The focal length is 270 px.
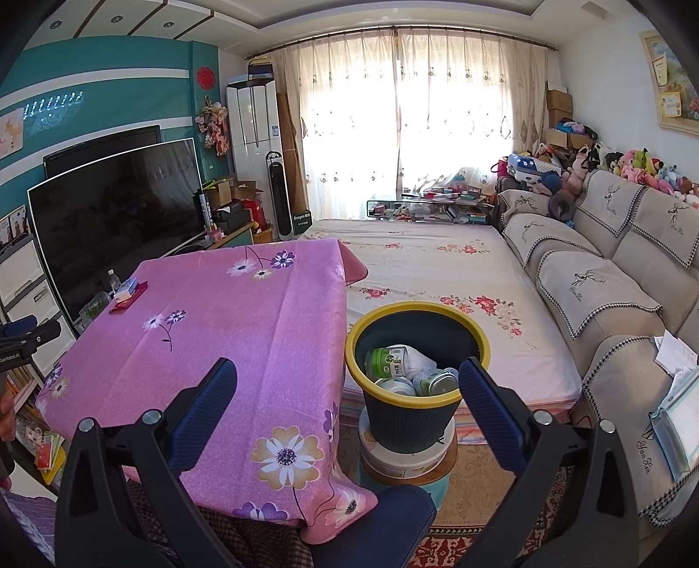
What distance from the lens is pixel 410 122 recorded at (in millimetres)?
2316

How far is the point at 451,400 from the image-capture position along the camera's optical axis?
11.86 inches

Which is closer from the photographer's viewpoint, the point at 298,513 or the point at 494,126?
the point at 298,513

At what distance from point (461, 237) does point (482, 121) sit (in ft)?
4.343

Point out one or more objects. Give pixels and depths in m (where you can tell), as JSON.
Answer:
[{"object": "blue chair seat", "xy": [385, 520]}, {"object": "sofa", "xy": [612, 280]}, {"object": "floral-covered platform", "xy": [437, 271], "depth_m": 1.555}]

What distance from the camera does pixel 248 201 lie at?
225.4cm

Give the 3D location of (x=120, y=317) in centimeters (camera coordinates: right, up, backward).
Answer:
(-50.1, -7.1, -43.4)

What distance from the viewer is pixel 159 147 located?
1.391 metres

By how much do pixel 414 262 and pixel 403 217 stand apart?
3.233 ft

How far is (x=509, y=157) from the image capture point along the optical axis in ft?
6.221

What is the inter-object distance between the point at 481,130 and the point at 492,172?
459mm

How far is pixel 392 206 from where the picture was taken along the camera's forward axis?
258.0 centimetres

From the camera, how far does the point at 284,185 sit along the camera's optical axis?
2403 millimetres

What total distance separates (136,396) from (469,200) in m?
2.688

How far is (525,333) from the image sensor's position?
99.8 centimetres

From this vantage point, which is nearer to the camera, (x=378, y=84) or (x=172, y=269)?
(x=172, y=269)

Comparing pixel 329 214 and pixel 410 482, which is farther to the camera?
pixel 329 214

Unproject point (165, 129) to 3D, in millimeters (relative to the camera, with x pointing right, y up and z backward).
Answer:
(-1517, 1310, -1577)
